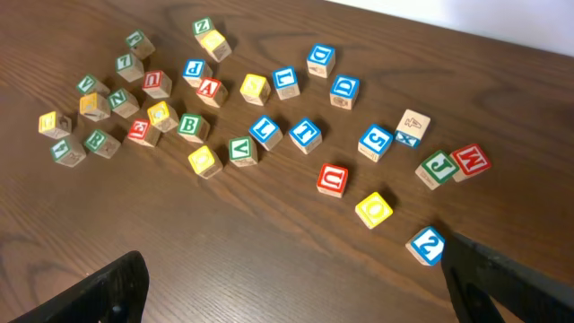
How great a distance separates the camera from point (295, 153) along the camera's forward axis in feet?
1.288

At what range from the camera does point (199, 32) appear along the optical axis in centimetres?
45.3

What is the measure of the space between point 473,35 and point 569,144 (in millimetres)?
179

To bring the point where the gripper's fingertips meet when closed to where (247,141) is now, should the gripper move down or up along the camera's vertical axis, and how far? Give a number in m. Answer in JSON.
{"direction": "up", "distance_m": 0.059}

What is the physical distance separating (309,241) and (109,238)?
28.4cm

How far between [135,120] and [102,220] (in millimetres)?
153

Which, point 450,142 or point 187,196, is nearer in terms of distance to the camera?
point 450,142

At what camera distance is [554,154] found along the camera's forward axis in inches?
13.02

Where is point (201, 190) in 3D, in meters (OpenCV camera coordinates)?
(-0.114, 0.042, 0.403)

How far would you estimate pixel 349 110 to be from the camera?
0.396 meters

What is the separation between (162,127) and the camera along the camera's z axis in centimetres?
43.2

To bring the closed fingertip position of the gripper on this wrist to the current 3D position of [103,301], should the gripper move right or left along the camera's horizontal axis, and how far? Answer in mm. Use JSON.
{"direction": "left", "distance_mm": 46}

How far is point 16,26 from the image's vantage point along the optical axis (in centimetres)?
60.2

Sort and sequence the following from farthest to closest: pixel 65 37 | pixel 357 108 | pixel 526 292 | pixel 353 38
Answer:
pixel 65 37
pixel 353 38
pixel 357 108
pixel 526 292

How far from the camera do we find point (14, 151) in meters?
0.496

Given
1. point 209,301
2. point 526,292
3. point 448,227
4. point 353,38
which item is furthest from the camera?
point 353,38

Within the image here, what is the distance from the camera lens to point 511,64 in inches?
14.66

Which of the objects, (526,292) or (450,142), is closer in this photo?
(526,292)

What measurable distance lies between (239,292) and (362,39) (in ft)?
1.263

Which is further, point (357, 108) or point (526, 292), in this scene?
point (357, 108)

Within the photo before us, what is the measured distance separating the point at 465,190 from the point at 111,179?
0.484 meters

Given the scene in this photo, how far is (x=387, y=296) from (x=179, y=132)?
0.332 m

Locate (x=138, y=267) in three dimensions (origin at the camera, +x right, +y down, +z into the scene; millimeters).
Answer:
(-46, 34, 91)

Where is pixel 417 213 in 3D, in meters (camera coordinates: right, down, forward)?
(0.157, 0.063, 0.340)

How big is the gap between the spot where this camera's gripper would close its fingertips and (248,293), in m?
0.287

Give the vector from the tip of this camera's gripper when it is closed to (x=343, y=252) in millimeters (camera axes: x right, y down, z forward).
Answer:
(70, 74, 248)

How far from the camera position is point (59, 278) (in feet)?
1.331
